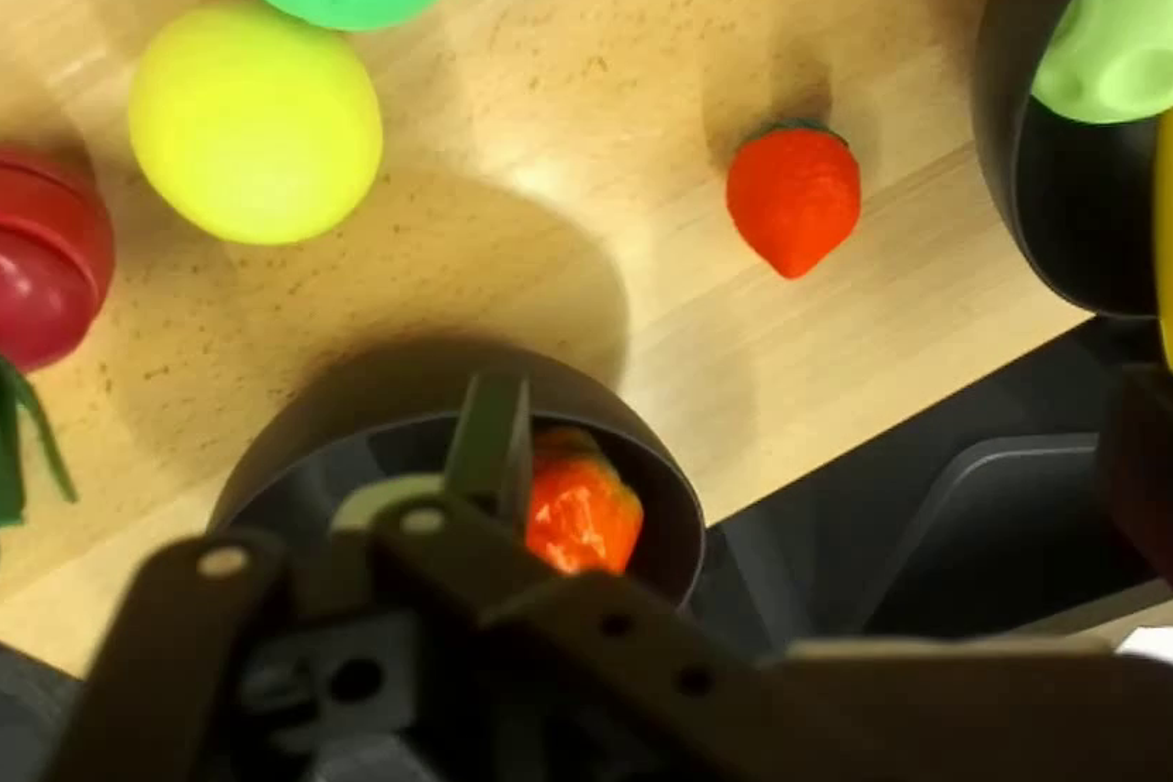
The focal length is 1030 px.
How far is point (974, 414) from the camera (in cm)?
130.1
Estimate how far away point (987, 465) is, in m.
1.244
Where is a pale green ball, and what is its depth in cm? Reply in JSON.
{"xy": [1149, 16], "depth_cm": 27.2}
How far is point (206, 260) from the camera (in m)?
0.314
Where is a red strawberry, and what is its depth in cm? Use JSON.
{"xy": [792, 202], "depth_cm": 31.6}
